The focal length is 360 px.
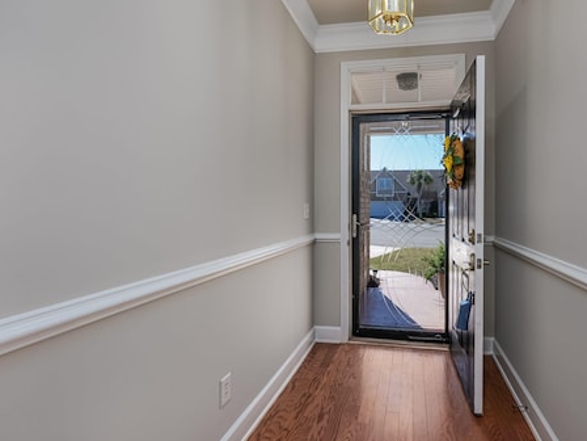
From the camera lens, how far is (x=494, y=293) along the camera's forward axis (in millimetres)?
2749

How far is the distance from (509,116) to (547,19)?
0.75 meters

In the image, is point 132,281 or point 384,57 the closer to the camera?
point 132,281

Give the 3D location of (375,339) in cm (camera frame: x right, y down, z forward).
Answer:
(75, 106, 321)

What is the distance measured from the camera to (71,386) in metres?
1.02

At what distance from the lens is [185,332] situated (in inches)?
58.1

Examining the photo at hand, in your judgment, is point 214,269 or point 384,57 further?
point 384,57

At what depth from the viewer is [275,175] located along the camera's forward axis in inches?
91.9

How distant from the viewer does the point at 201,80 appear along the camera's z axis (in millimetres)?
1538

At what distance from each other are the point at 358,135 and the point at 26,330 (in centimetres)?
279

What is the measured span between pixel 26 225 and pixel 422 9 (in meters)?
2.94

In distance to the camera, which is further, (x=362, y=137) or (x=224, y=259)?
(x=362, y=137)

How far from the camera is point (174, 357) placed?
1413 mm

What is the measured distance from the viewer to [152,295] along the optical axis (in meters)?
1.28

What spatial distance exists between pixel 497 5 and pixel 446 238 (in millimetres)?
1849

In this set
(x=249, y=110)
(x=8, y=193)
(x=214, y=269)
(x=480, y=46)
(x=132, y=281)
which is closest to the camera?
(x=8, y=193)

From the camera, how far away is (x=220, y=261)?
1673 millimetres

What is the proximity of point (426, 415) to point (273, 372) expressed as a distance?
95 centimetres

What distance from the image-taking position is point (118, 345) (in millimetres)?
1173

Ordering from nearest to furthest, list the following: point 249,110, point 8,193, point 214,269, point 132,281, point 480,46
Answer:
point 8,193 < point 132,281 < point 214,269 < point 249,110 < point 480,46

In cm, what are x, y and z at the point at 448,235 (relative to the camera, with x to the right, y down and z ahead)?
(137, 13, 301)

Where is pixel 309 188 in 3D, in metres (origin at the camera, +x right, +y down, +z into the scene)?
(0.16, -0.27, 3.09)

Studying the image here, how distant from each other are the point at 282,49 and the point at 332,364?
229cm
